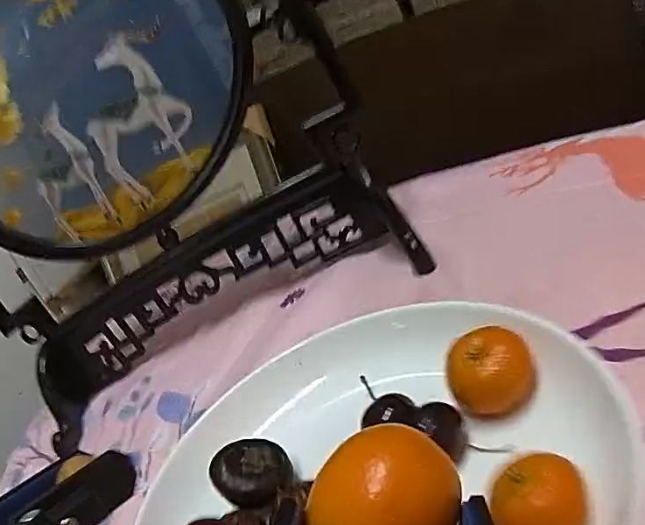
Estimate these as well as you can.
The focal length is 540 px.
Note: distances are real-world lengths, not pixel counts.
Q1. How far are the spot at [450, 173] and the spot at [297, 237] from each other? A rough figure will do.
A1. 19 cm

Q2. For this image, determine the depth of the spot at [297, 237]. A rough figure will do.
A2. I'd say 49 cm.

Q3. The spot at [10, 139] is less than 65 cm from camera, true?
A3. Yes.

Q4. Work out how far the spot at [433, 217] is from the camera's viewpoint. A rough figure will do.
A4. 49 cm, roughly.

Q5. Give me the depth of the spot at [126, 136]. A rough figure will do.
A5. The camera is 43 cm from the spot at [126, 136].

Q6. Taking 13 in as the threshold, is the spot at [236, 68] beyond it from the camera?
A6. Yes.

